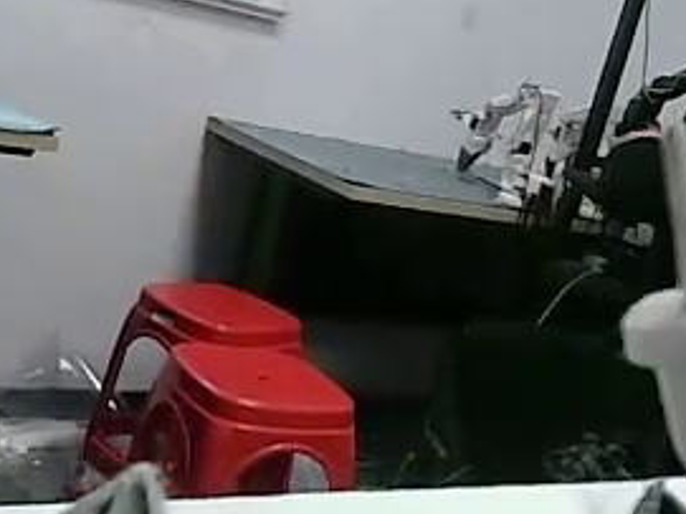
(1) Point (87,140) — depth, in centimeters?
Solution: 158 centimeters
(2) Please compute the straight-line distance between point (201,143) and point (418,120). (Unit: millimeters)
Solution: 374 millimeters
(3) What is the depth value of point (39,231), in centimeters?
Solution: 159 centimeters
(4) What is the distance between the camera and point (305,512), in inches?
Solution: 20 inches
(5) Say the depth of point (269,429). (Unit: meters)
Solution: 1.07 meters
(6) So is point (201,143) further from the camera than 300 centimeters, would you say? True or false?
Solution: False
